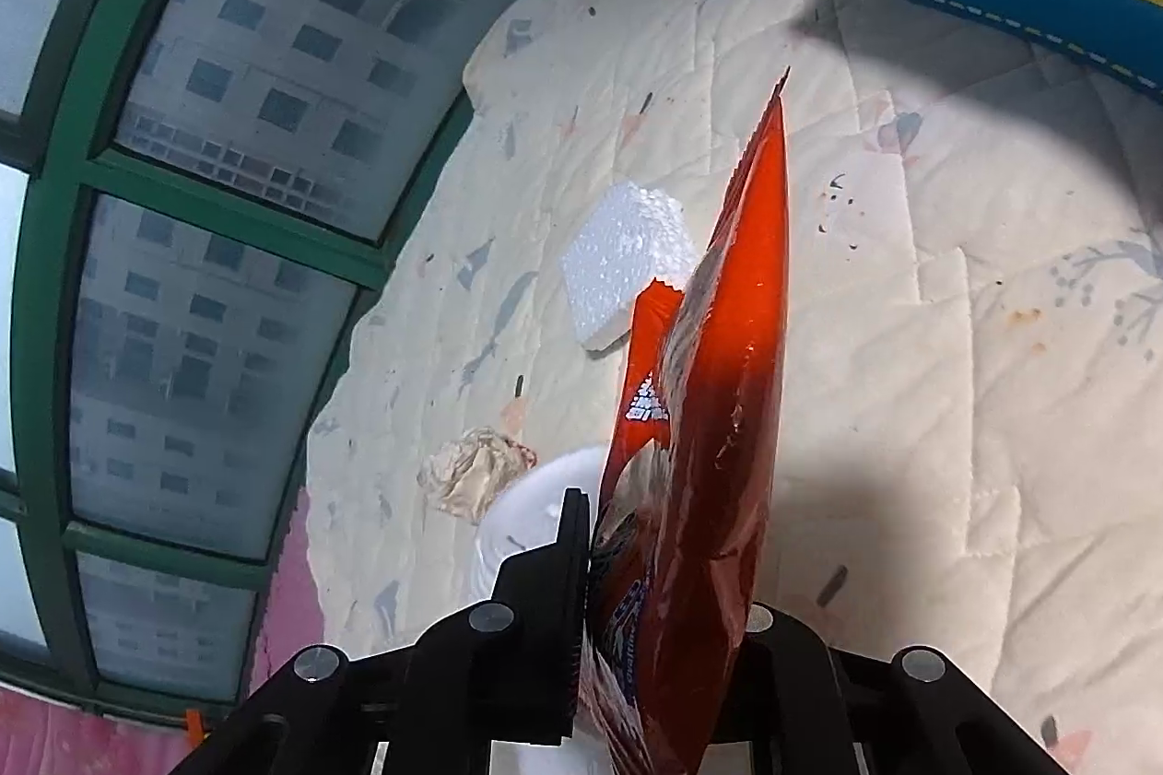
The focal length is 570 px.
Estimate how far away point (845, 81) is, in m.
0.207
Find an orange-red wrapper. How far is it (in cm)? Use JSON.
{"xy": [687, 477], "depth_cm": 6.8}
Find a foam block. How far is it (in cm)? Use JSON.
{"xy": [630, 244], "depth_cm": 24.4}
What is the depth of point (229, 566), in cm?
77.3
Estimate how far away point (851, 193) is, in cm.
19.5
